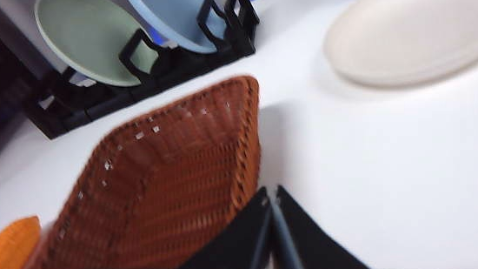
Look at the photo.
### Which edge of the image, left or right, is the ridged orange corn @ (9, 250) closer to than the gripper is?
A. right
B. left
B

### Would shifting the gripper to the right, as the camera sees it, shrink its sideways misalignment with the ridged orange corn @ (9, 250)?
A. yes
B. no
B

